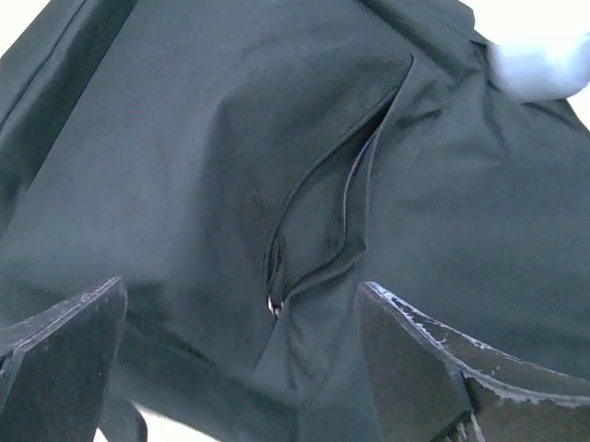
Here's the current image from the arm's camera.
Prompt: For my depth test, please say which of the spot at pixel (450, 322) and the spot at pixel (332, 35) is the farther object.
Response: The spot at pixel (450, 322) is farther.

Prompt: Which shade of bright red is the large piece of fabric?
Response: It is not red; it is dark grey or black.

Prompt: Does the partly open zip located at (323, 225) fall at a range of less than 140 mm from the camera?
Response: no

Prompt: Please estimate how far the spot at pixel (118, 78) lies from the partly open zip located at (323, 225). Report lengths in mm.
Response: approx 153 mm

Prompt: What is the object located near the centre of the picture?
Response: A partly open zip

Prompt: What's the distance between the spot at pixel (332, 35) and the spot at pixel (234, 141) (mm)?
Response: About 91 mm.

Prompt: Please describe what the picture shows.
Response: The picture shows a dark fabric item with a partly open zip lying on a white surface, with two dark gripper fingers at the lower edge and a blurred white shape at the upper right.

